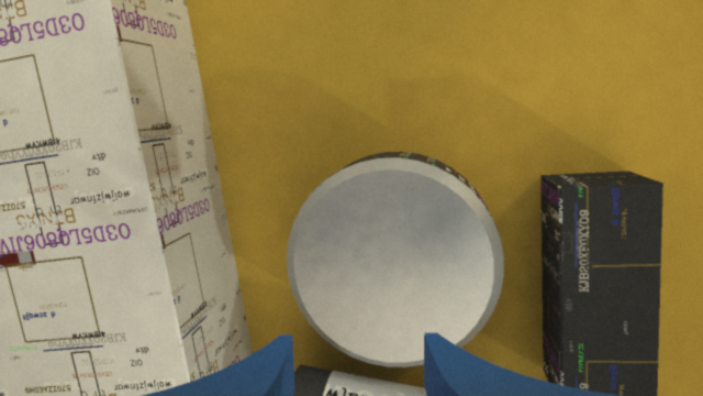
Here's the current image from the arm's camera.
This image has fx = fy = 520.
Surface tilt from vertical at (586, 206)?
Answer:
90°
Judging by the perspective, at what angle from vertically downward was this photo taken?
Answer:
14°
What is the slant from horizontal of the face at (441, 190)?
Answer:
1°
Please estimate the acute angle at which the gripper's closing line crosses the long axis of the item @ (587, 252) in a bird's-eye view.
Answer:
87°
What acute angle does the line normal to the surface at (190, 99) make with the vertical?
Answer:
90°
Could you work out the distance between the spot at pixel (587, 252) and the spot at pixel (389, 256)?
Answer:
7.1 centimetres
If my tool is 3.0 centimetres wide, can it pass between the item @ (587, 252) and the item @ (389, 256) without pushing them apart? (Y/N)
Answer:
N
